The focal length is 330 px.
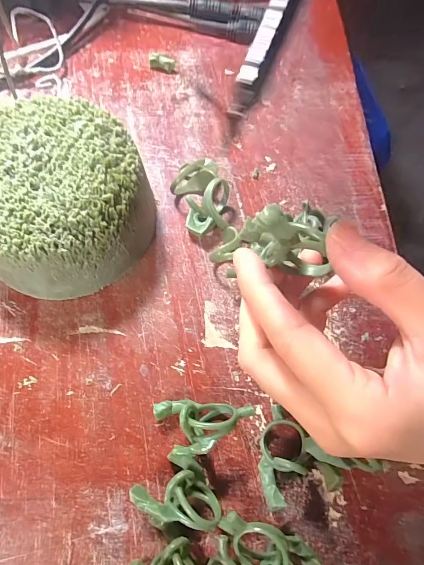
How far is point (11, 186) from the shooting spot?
0.568ft

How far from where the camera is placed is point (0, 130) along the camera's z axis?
185 millimetres

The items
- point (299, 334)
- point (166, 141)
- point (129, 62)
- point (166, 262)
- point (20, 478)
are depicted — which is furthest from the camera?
point (129, 62)

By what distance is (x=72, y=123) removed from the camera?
7.59 inches

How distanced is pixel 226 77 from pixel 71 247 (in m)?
0.192

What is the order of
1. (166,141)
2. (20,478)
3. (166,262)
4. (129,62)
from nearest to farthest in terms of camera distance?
1. (20,478)
2. (166,262)
3. (166,141)
4. (129,62)

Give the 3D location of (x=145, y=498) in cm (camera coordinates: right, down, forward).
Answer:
(-3.1, 10.1, 13.4)

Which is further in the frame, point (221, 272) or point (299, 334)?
point (221, 272)

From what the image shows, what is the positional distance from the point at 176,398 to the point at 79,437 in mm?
57

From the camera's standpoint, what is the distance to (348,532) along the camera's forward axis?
0.501 feet

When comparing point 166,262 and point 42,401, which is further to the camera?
point 166,262

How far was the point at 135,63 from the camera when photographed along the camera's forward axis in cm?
28.6

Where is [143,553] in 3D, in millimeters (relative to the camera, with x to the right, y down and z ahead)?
(-34, 134, 137)

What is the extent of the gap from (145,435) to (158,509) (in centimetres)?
3.9

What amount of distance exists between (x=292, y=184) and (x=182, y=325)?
126mm

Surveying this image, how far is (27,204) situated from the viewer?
0.170 metres

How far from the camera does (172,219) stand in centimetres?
22.7

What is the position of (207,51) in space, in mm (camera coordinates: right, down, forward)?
(-7, -170, 297)

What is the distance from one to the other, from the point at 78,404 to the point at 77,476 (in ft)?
0.124

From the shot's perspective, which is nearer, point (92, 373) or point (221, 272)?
point (92, 373)

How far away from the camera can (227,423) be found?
0.499 feet

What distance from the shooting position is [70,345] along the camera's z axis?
0.597 feet

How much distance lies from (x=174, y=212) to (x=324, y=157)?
0.114 m
